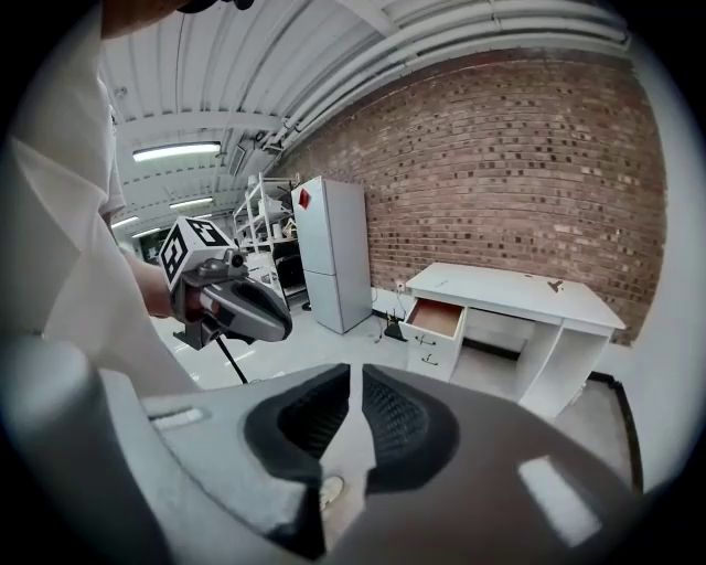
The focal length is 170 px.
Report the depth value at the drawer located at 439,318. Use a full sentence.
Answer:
The drawer located at 439,318 has a depth from the camera of 0.96m.
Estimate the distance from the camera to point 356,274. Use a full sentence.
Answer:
Looking through the camera, point 356,274 is about 1.75m away.
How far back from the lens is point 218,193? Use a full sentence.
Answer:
Point 218,193 lies at roughly 4.05m from the camera.
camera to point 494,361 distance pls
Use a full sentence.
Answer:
The camera depth at point 494,361 is 1.08m.
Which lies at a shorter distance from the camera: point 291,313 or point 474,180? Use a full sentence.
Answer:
Comparing how far point 291,313 and point 474,180 are from the camera, the nearer is point 474,180.
